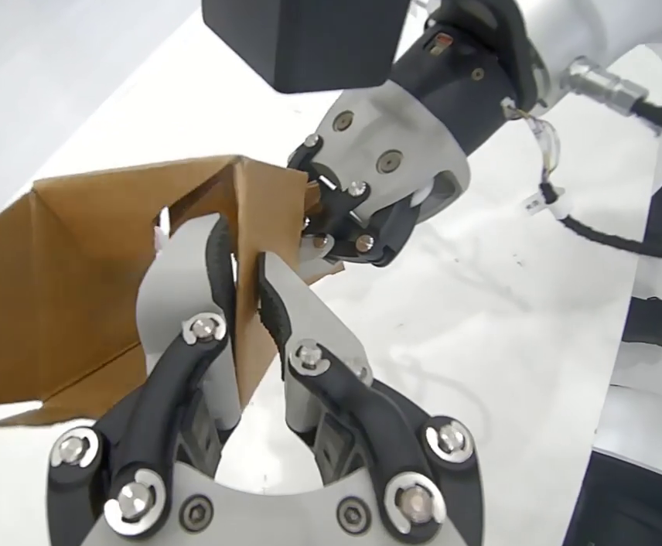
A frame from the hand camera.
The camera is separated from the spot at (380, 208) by 17.0 centimeters.
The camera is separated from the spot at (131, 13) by 148.6 centimeters.
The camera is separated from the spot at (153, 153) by 39.0 centimeters.
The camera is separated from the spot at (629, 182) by 39.3 centimeters.
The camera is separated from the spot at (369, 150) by 17.2 centimeters.
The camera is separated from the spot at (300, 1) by 7.1 centimeters.
